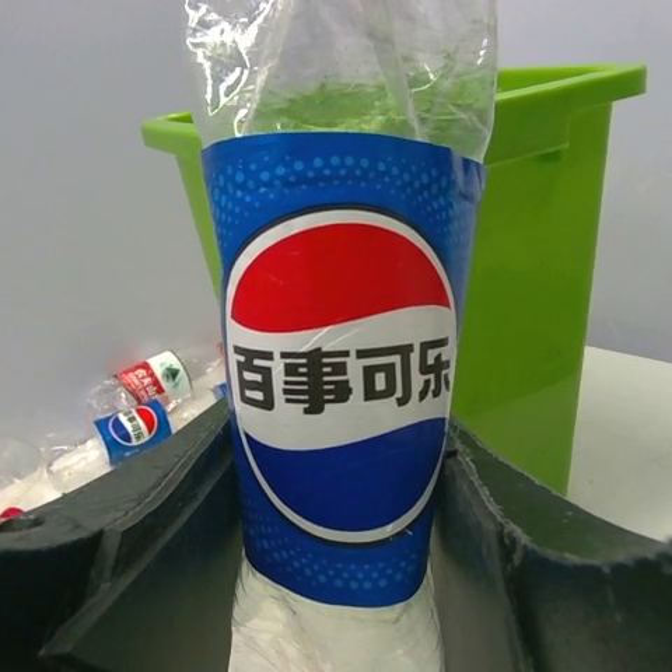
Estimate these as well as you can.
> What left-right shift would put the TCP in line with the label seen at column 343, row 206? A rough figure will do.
right: 4 millimeters
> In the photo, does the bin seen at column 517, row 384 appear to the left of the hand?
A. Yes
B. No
B
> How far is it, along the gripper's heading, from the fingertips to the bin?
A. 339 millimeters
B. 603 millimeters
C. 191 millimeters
C
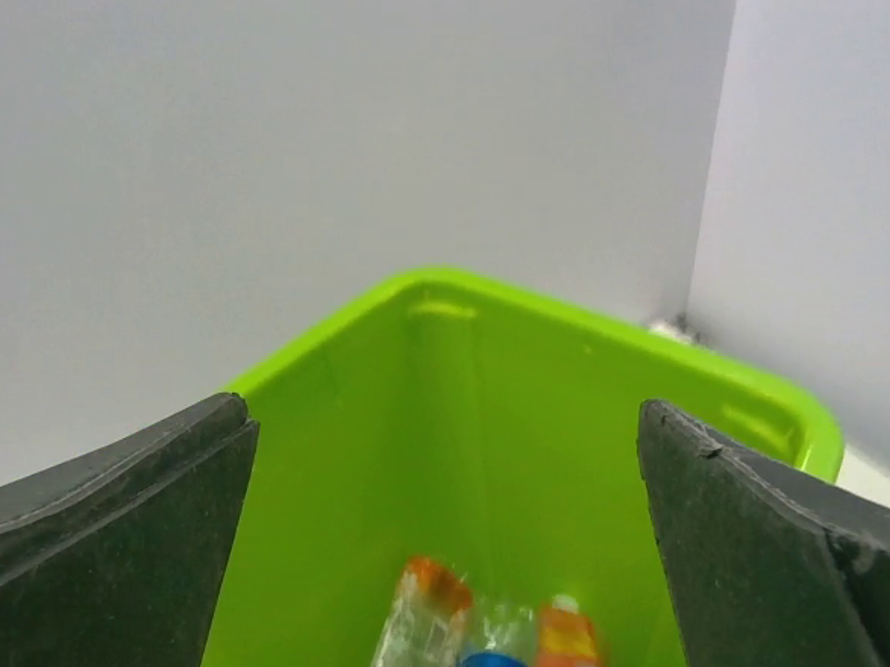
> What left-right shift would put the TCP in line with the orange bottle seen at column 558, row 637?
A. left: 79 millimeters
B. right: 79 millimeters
B
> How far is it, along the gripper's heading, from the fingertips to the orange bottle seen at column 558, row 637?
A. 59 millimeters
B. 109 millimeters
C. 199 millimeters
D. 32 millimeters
A
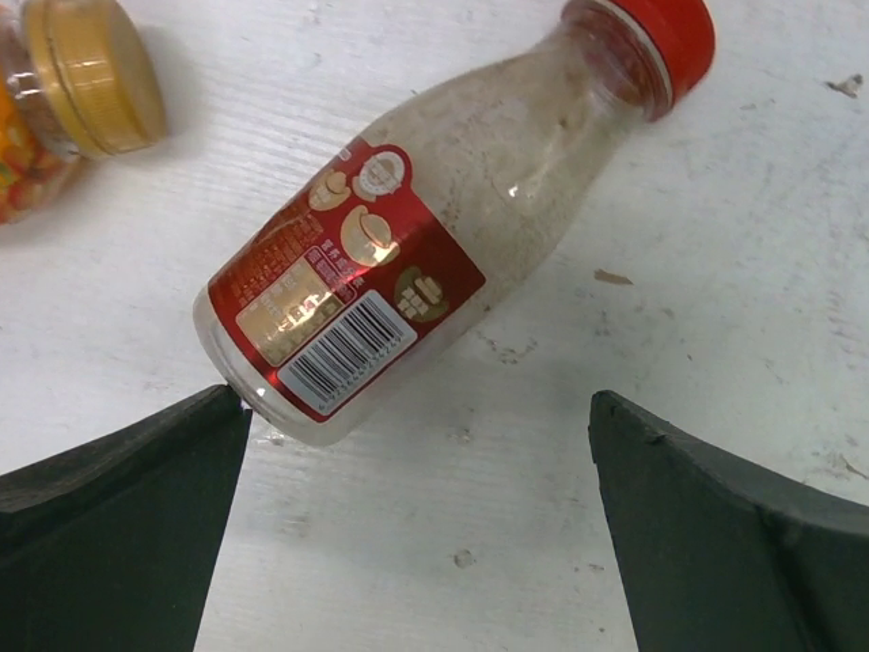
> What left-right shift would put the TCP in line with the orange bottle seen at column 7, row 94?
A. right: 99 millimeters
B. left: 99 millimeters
B
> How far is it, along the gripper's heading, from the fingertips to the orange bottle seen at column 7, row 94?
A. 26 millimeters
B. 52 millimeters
B
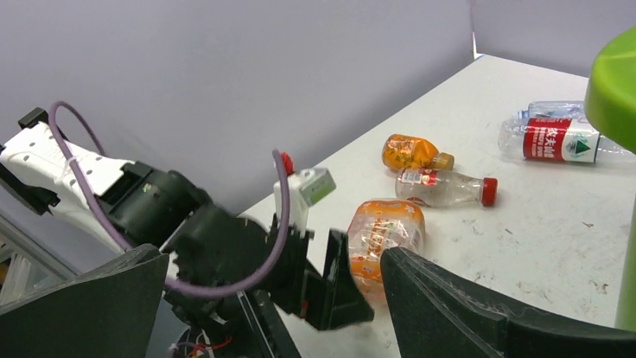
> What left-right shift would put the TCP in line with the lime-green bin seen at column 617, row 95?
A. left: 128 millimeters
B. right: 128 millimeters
B
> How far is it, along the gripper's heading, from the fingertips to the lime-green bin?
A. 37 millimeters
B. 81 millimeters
A
